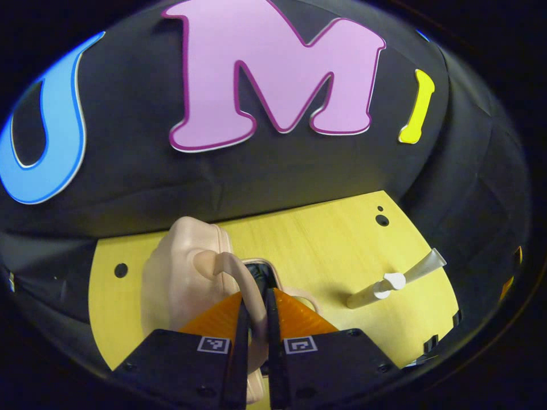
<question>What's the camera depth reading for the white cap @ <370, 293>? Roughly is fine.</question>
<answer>27 cm.</answer>
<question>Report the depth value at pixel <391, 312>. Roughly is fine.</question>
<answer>32 cm.</answer>
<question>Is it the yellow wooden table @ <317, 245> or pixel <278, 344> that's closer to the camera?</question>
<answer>Pixel <278, 344>.</answer>
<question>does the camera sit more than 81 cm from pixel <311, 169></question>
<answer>No.</answer>
